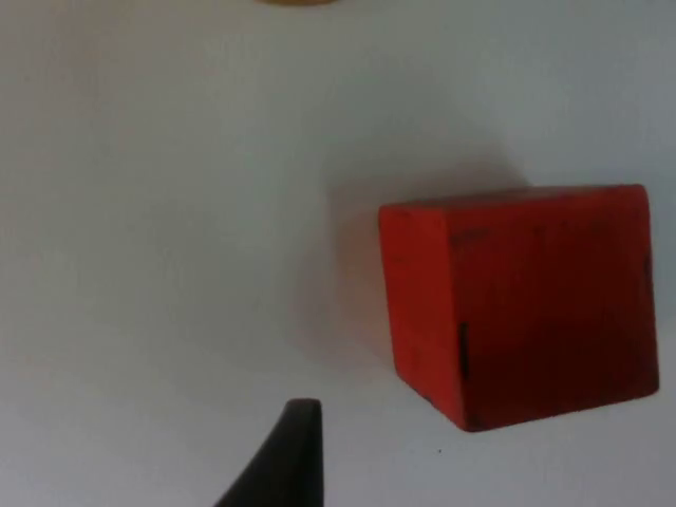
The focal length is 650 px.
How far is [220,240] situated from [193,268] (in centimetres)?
1.0

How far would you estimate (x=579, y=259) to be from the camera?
0.464ft

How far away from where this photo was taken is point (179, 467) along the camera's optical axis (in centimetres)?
17.7

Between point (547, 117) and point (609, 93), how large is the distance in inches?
0.86

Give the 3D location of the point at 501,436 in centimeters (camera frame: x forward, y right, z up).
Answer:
(20.0, 4.8, -5.2)

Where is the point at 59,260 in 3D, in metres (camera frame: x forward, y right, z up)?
(0.165, -0.072, 0.001)

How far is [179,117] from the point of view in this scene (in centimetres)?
16.8

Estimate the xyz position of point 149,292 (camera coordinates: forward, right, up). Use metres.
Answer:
(0.171, -0.051, -0.007)

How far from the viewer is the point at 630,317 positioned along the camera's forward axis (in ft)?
0.476

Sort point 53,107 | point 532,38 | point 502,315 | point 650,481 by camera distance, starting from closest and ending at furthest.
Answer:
point 502,315 < point 53,107 < point 532,38 < point 650,481

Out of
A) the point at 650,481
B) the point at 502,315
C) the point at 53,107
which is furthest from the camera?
the point at 650,481

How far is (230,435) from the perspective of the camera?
0.180 m

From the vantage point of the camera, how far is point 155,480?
6.93 inches

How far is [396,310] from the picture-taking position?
17.7 cm

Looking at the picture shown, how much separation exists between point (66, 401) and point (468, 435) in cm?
11.4

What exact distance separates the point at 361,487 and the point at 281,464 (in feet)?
0.369

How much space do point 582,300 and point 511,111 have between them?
7.1 centimetres

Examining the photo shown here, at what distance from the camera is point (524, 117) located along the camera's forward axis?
19.1cm

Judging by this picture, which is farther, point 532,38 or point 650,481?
point 650,481

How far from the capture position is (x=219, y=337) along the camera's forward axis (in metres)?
0.176

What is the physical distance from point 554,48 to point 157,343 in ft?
0.462

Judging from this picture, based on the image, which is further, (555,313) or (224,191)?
(224,191)
